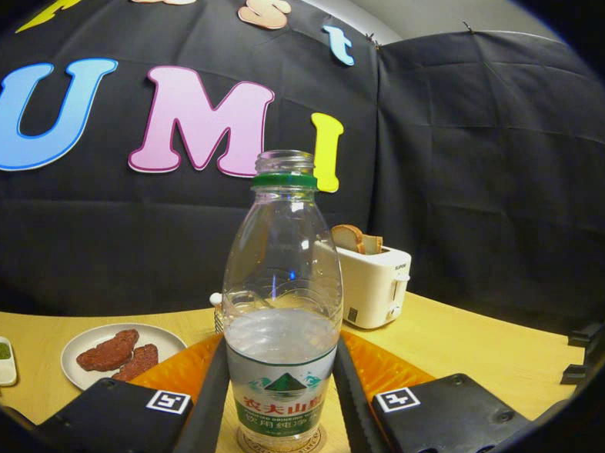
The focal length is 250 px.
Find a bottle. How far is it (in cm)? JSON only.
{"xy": [283, 306], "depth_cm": 10.3}
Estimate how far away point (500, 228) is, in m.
0.70
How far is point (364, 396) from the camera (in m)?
0.07
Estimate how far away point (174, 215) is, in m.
0.50
